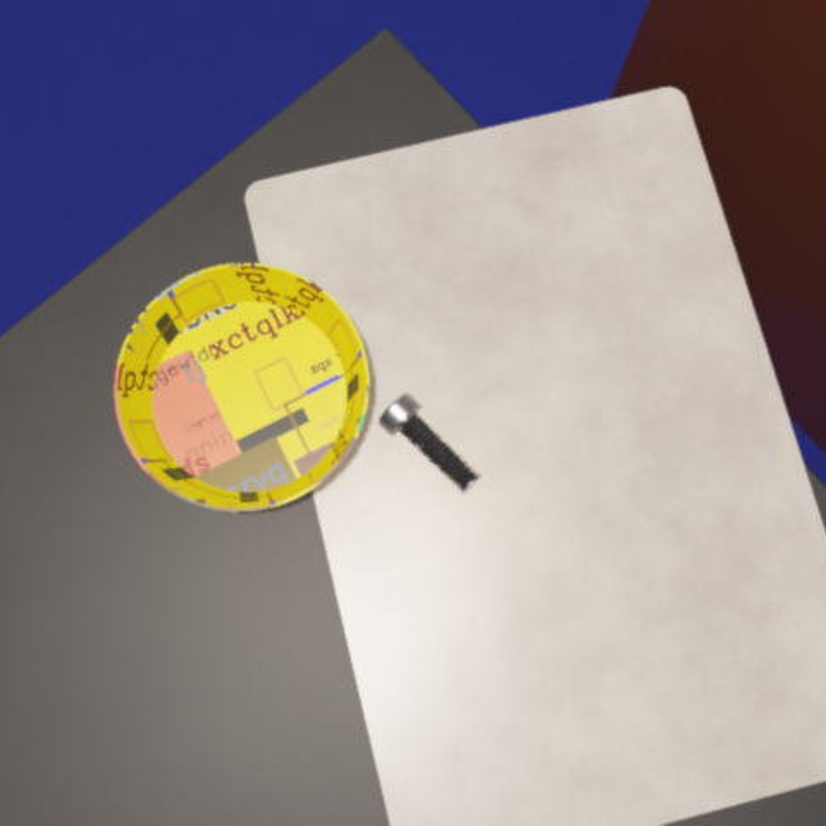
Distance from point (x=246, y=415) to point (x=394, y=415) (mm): 88
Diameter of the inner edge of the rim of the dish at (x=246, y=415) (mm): 137
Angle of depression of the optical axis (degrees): 79
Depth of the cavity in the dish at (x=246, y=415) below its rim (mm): 30
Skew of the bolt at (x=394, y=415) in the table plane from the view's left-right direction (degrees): 45
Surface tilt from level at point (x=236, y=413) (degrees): 0
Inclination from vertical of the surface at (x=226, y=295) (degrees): 23
